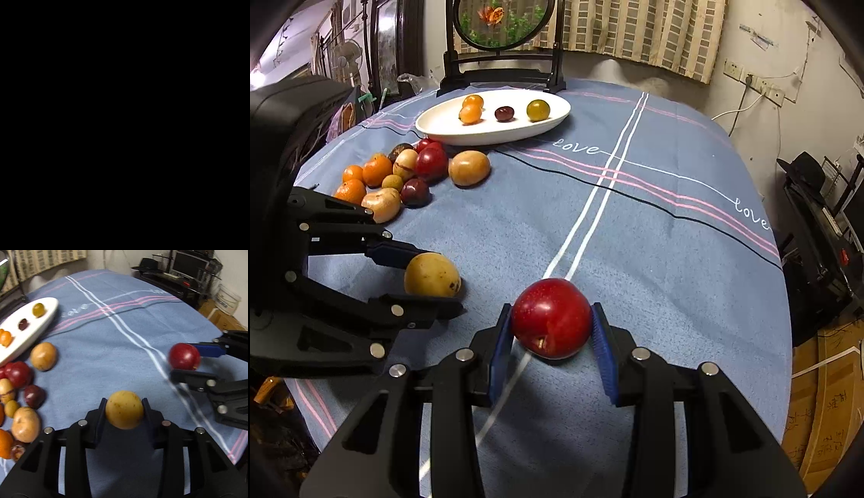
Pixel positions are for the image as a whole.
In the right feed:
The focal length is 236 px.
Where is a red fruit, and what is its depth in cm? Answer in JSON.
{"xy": [551, 319], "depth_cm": 9.5}
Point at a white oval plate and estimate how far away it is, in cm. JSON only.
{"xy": [495, 132], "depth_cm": 24.7}
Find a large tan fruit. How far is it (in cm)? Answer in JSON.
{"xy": [470, 167], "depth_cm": 21.8}
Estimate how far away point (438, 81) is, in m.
1.06
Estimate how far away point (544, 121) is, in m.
0.27
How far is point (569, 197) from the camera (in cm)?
21.9
